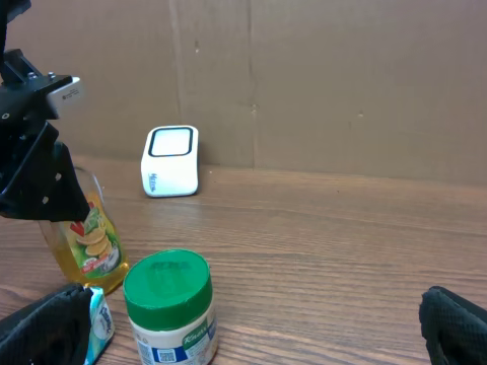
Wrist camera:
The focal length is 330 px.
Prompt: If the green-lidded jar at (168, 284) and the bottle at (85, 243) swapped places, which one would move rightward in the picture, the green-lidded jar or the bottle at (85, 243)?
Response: the bottle

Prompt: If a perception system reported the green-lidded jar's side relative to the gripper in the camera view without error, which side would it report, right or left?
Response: left

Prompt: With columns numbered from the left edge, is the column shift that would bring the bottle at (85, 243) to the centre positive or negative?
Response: positive

